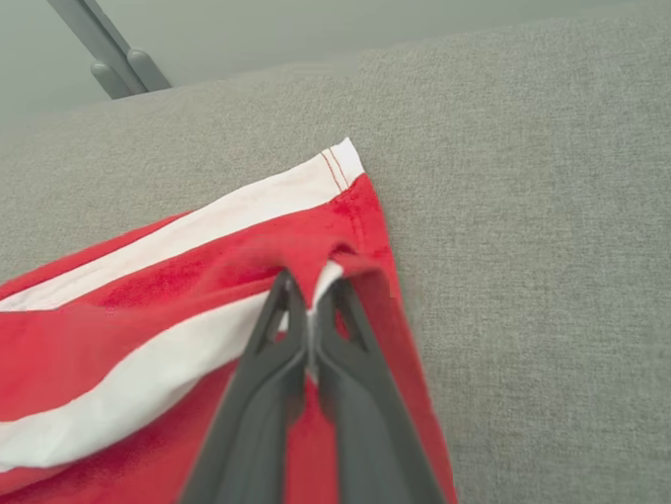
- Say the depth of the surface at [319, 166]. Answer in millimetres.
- 257 mm
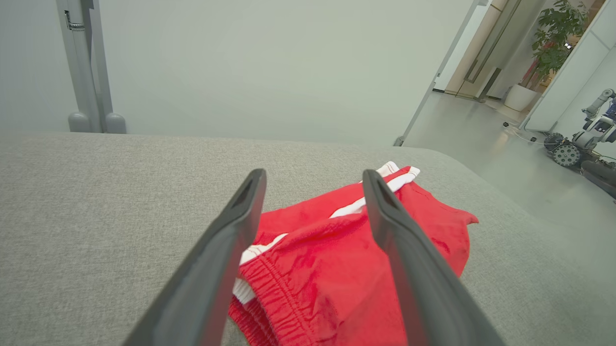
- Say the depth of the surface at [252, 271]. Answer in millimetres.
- 144 mm
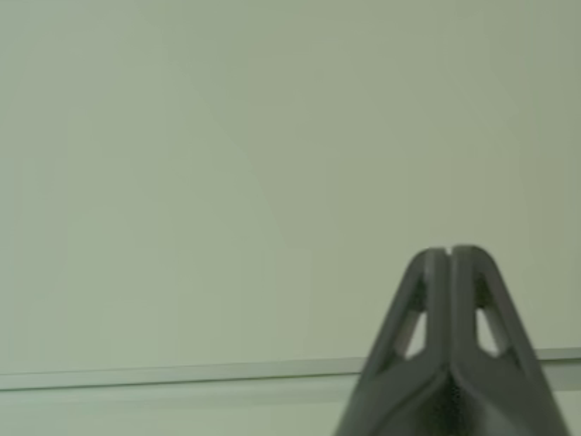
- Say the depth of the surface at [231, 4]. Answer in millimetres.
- 573 mm
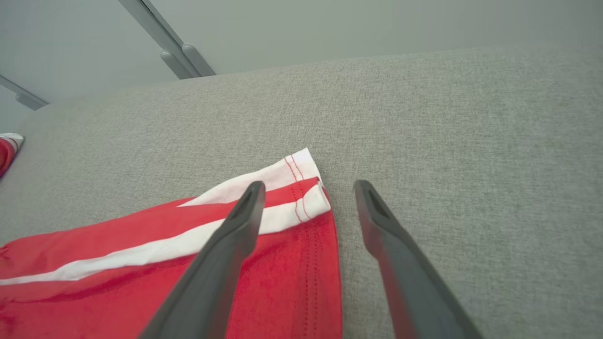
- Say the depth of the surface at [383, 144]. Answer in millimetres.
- 149 mm
